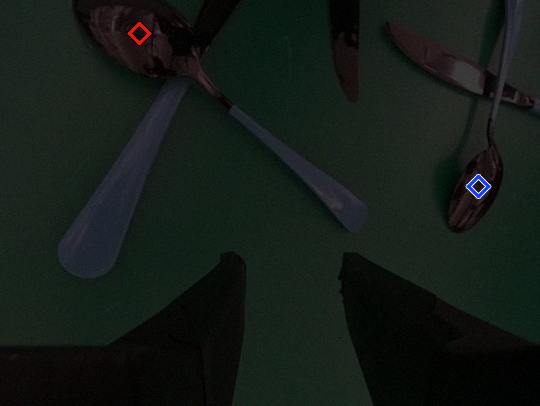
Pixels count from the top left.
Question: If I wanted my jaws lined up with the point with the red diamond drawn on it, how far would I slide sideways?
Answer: left: 0.060 m

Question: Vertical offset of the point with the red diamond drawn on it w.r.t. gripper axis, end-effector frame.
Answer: up: 0.072 m

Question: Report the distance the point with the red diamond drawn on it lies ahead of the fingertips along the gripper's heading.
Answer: 0.069 m

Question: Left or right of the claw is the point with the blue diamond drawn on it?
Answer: right

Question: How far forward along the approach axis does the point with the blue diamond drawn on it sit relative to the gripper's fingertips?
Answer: 0.119 m

